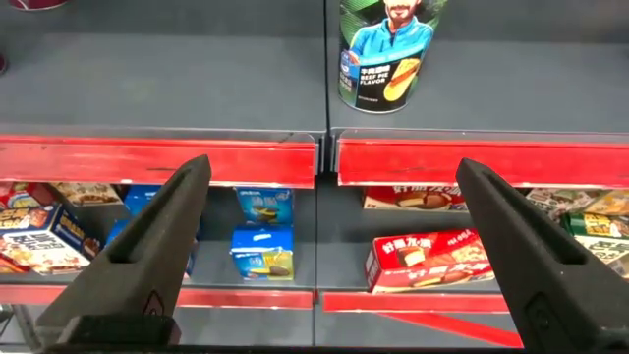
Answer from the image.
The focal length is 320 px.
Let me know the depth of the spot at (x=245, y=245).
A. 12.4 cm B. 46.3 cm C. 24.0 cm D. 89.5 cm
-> B
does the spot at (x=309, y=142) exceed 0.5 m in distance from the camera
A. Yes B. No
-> B
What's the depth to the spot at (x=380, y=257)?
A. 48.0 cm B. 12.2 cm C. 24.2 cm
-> A
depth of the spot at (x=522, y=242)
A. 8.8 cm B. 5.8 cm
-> A
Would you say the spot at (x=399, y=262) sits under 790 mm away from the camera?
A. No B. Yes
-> B
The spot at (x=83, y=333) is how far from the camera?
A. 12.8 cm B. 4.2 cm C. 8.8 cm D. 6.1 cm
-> D
